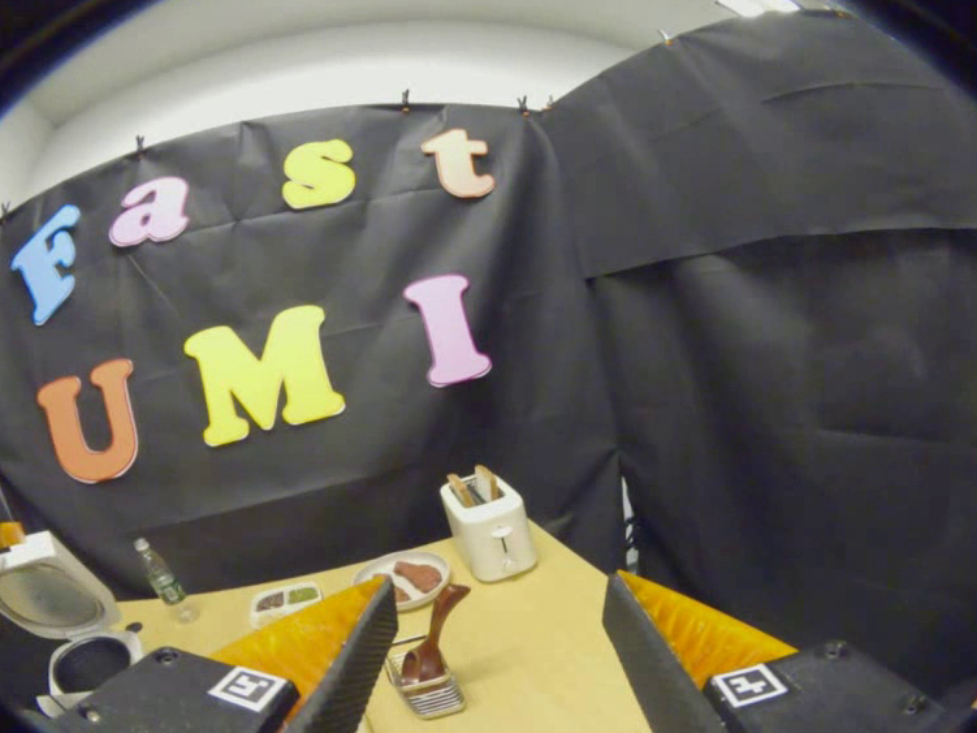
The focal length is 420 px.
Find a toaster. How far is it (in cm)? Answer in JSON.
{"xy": [488, 526], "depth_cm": 69.4}
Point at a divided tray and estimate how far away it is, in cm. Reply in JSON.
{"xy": [284, 599], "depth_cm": 71.4}
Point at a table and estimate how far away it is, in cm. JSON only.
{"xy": [518, 725], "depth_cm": 37.8}
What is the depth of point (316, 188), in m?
0.904
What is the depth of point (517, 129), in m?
1.124
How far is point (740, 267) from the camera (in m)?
0.770
